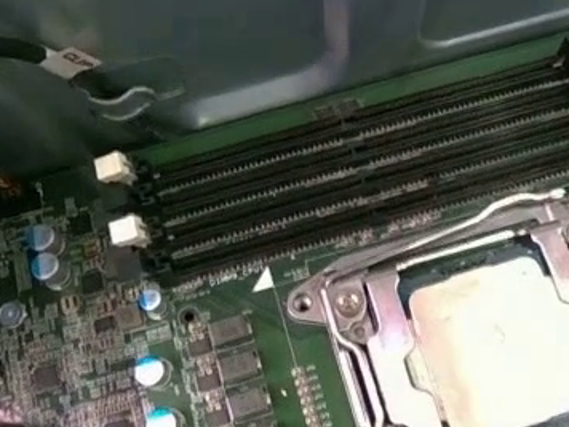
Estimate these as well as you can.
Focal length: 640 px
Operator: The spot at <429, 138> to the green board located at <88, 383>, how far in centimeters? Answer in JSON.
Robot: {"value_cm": 12.2}
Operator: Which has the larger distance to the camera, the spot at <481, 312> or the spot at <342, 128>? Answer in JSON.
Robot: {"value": "spot at <342, 128>"}
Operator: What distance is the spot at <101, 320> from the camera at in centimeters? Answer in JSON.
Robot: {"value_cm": 18.3}
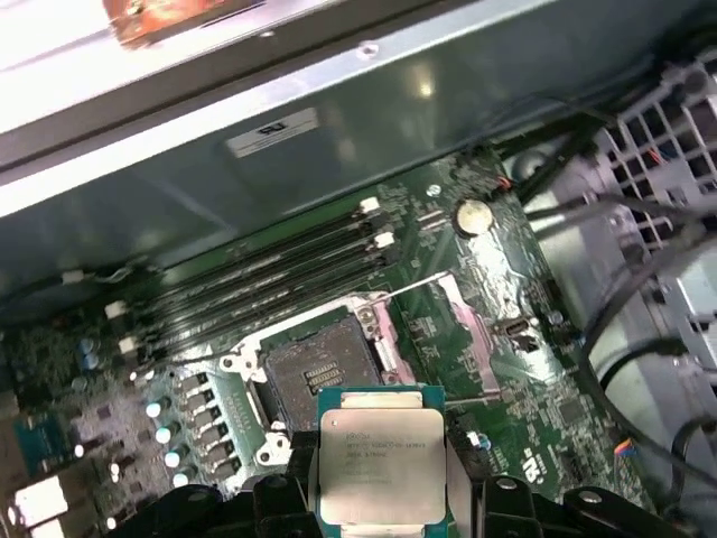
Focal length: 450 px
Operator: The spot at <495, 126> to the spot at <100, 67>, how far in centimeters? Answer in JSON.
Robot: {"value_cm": 24.7}
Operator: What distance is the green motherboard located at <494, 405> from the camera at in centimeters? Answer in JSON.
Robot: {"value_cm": 25.0}
